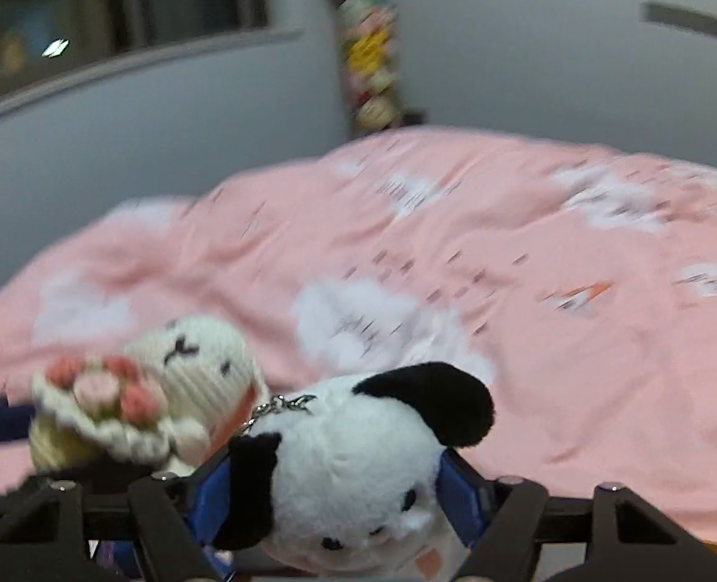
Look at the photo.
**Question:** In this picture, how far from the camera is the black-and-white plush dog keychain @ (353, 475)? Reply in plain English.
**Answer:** The estimated depth of the black-and-white plush dog keychain @ (353, 475) from the camera is 0.108 m.

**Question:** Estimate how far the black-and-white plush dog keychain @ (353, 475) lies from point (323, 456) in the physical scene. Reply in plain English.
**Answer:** distance from point (323, 456) to the black-and-white plush dog keychain @ (353, 475) is roughly 0.009 m

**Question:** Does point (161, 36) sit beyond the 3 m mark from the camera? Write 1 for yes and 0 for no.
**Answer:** 0

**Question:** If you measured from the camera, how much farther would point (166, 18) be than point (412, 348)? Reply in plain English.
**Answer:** From the viewpoint, point (166, 18) is farther than point (412, 348) by approximately 0.934 m.

